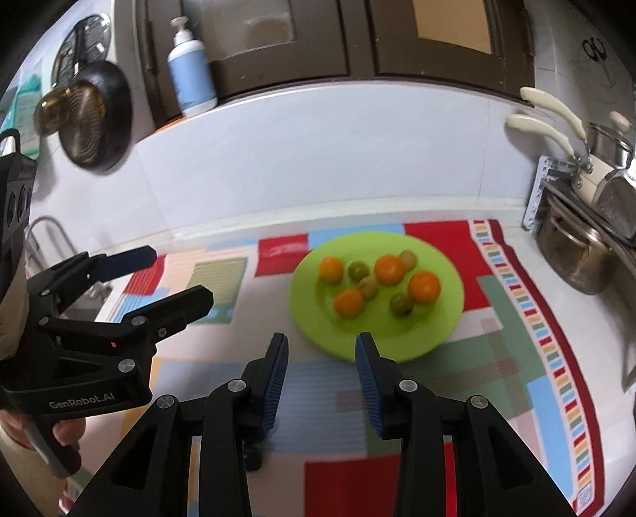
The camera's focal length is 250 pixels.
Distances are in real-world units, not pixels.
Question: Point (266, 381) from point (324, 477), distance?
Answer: Roughly 155mm

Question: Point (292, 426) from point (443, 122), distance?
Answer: Roughly 424mm

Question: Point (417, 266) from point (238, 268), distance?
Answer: Roughly 267mm

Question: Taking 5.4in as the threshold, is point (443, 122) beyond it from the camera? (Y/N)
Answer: Y

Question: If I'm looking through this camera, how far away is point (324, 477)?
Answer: Roughly 154mm

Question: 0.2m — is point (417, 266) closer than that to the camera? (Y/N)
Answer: N

